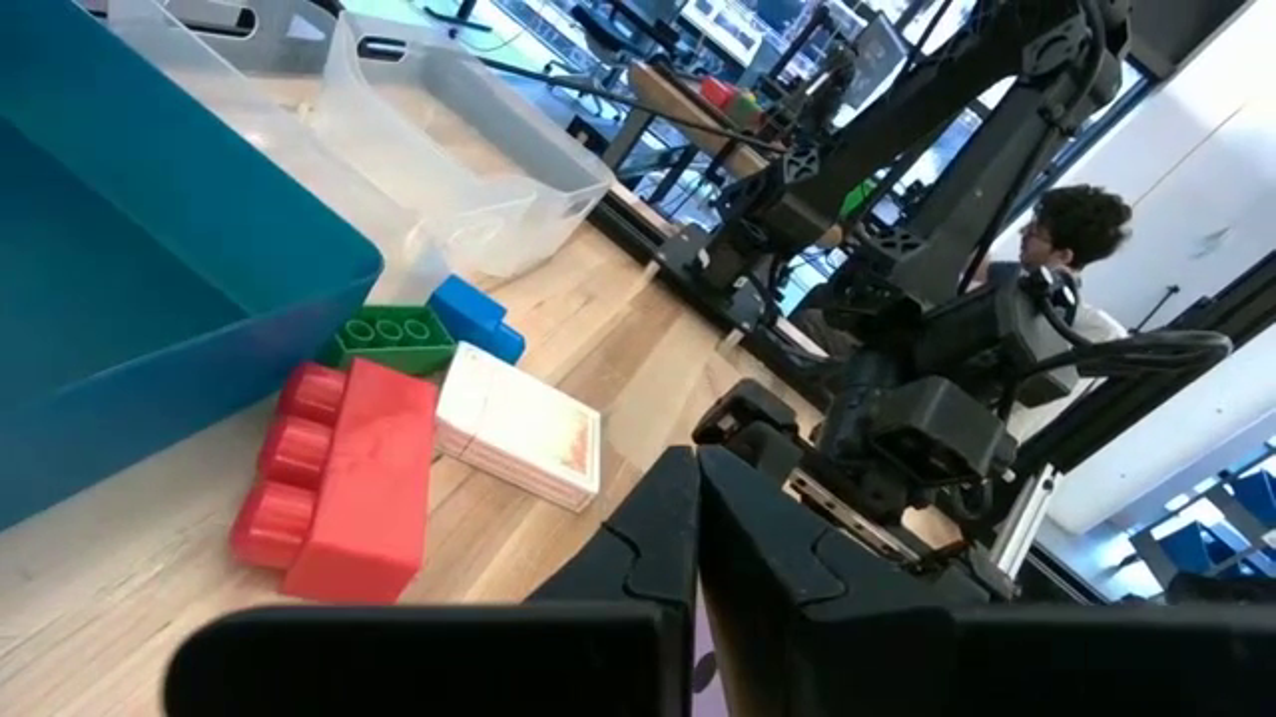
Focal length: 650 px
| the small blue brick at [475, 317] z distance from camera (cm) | 35.6 |
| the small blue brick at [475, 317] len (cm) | 5.9 |
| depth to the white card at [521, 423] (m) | 0.330 |
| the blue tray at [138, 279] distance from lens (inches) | 10.9 |
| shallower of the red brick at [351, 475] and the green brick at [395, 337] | red brick |
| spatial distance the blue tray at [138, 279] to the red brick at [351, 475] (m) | 0.144 |
